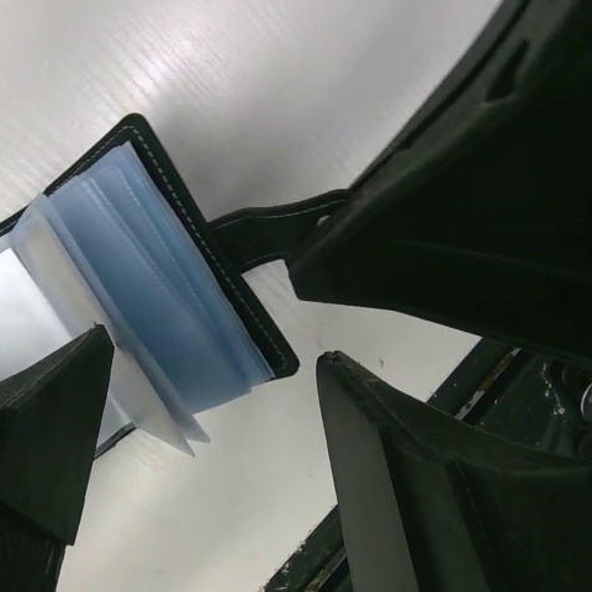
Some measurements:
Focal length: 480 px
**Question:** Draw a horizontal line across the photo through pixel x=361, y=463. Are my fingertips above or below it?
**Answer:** Above.

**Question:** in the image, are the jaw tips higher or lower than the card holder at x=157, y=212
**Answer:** Lower.

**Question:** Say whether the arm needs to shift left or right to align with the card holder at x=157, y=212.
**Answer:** Left.

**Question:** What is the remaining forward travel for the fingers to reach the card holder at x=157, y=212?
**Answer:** 3.7 centimeters.

